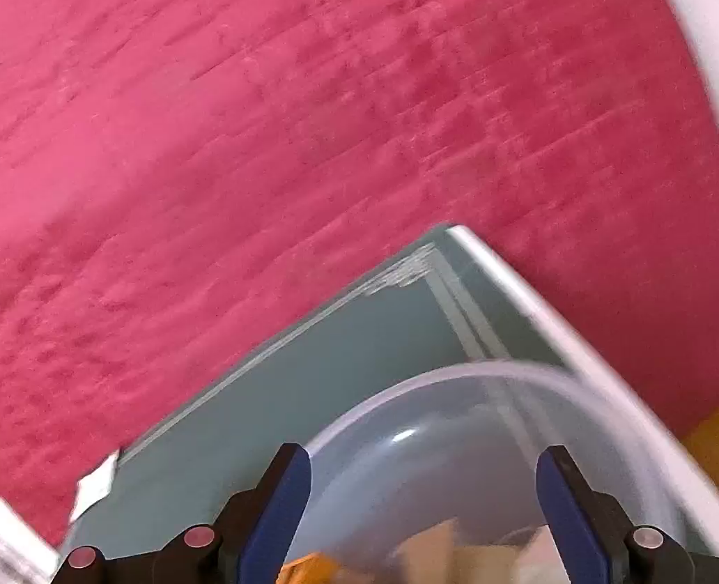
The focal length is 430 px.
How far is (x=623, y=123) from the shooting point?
1.584 feet

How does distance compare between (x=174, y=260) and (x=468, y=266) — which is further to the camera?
(x=174, y=260)

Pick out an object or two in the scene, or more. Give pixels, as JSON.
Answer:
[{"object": "clear round plastic bowl", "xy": [462, 417]}]

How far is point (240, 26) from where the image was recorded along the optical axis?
1.448ft

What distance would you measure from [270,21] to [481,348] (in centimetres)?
44.7

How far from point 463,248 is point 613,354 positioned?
14.92 inches

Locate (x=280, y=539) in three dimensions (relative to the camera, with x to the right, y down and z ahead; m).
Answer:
(-0.020, 0.056, 0.087)

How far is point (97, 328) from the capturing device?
56.7cm

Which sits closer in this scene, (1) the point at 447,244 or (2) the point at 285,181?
(1) the point at 447,244

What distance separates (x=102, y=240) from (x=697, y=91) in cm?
90.5

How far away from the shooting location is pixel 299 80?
469 millimetres

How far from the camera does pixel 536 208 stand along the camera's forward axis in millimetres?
525

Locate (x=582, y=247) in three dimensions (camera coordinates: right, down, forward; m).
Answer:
(0.308, -0.069, 0.541)

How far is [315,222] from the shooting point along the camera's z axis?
533 millimetres

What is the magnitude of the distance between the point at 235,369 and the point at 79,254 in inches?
11.51

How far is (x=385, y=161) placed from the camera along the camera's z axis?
51.0 centimetres

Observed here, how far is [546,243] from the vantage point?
0.539 meters

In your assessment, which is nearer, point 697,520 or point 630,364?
point 697,520
